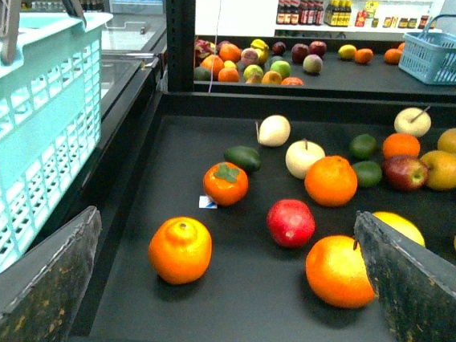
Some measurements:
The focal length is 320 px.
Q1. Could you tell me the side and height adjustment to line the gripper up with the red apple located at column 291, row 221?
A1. 141 millimetres to the right; 286 millimetres down

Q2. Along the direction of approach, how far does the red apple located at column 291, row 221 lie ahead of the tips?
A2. 316 millimetres

